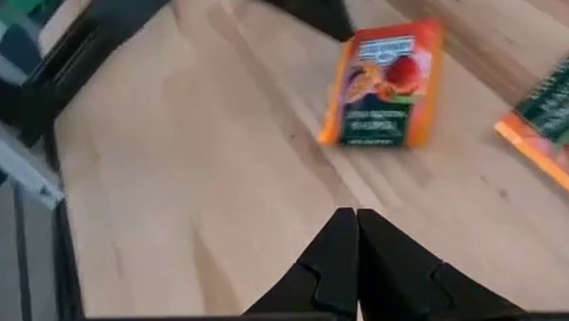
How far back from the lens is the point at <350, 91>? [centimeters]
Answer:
The depth is 25.3 centimeters.
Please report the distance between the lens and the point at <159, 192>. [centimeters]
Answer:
It's 34.1 centimeters away.
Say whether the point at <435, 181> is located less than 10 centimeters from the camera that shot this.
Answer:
Nope
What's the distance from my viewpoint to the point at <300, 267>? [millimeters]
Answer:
Depth: 73 millimeters.
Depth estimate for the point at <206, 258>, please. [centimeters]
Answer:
Estimated at 28.7 centimeters.
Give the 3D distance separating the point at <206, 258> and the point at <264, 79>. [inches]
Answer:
That's roughly 5.1 inches.
